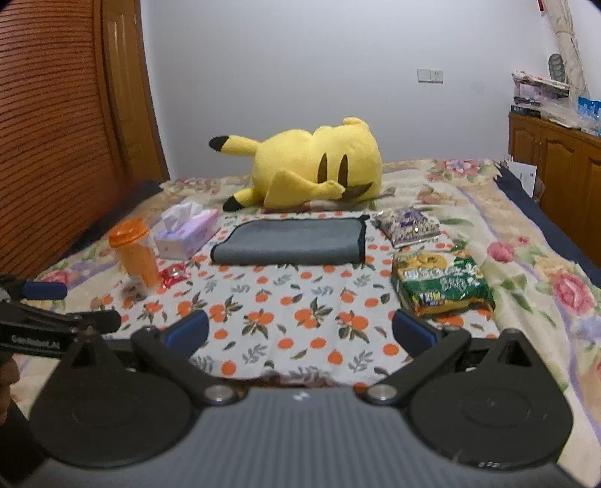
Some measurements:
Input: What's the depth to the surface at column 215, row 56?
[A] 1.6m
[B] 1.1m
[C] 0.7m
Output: [A] 1.6m
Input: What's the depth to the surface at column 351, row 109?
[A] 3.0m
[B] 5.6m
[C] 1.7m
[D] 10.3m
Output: [C] 1.7m
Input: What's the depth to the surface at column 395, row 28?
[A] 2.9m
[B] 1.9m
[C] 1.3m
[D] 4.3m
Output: [C] 1.3m
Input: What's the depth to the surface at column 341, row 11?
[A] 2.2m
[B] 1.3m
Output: [B] 1.3m
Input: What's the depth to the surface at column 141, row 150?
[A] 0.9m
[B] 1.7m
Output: [B] 1.7m
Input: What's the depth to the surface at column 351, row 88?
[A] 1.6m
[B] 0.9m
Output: [A] 1.6m
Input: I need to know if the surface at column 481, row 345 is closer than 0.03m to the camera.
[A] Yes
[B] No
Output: [B] No
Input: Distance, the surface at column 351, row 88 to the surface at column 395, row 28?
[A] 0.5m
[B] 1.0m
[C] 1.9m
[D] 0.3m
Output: [A] 0.5m
